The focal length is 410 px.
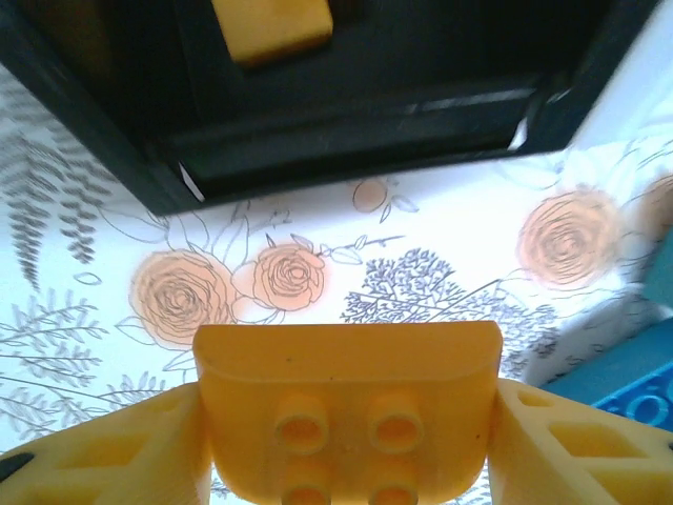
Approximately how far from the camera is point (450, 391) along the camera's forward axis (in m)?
0.075

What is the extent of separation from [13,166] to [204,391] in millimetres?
124

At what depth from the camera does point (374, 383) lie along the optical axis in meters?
0.073

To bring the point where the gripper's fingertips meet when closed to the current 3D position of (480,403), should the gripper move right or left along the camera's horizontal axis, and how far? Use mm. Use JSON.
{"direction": "right", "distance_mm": 25}

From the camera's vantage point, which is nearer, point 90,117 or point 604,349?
point 90,117

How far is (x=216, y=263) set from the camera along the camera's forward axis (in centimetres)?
15.3

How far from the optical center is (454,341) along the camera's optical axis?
8.2 centimetres

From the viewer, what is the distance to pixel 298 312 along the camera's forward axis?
158 mm

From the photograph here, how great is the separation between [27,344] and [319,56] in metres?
0.155

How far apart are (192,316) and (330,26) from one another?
0.112 m

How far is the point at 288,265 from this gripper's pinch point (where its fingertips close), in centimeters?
7.0

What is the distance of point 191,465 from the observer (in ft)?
0.265

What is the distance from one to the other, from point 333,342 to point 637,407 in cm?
13.4

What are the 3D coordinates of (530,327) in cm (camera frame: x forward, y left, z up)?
(16.1, -7.5, -3.0)

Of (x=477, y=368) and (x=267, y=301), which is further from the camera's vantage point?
(x=267, y=301)

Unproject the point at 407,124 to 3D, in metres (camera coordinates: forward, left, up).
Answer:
(0.103, -0.017, 0.032)

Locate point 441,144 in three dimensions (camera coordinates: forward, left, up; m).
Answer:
(0.111, -0.027, 0.029)

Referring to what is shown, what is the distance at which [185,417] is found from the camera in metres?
0.078

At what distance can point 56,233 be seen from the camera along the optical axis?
149 millimetres

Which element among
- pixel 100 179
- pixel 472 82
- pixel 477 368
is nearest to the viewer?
pixel 477 368

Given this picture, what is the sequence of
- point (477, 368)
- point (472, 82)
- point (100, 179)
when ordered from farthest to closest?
point (100, 179), point (472, 82), point (477, 368)

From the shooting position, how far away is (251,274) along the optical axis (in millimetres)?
154

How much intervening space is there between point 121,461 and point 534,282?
14.5 cm

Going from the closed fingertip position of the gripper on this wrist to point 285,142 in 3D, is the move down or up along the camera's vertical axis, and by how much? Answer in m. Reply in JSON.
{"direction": "up", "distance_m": 0.062}

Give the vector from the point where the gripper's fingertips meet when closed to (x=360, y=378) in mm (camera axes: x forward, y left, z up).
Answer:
(-20, -2, 12)

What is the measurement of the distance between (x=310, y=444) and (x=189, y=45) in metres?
0.125

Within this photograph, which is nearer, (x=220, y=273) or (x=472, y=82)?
(x=472, y=82)
